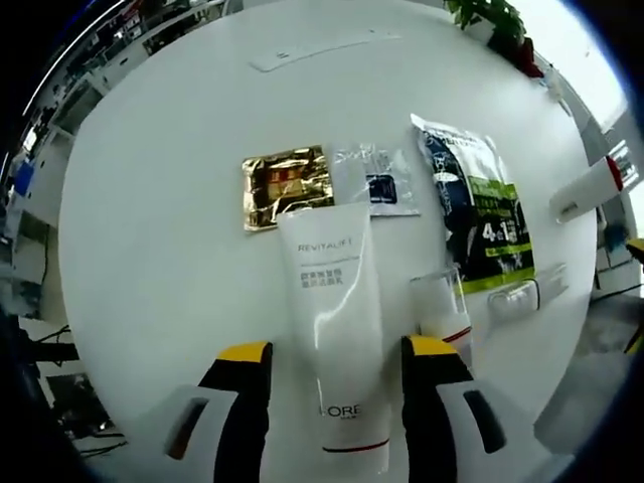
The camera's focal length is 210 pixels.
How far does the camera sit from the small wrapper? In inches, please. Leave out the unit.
5.9
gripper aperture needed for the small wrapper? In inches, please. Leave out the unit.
2.5
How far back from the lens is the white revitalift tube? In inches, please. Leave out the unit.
5.3
